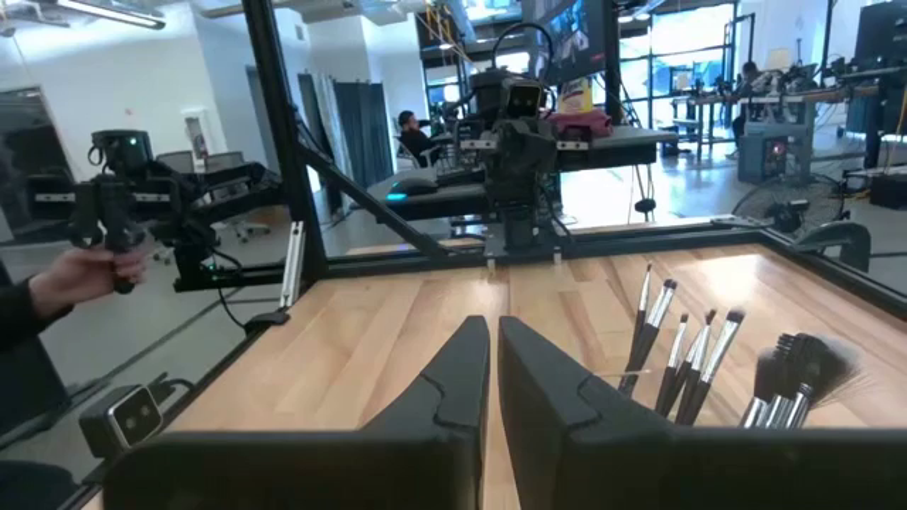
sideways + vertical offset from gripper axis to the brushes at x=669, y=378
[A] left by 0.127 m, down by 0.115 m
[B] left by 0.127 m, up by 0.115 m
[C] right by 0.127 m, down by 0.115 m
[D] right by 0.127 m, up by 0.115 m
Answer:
[C]
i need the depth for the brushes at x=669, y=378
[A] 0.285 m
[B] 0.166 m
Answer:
[A]
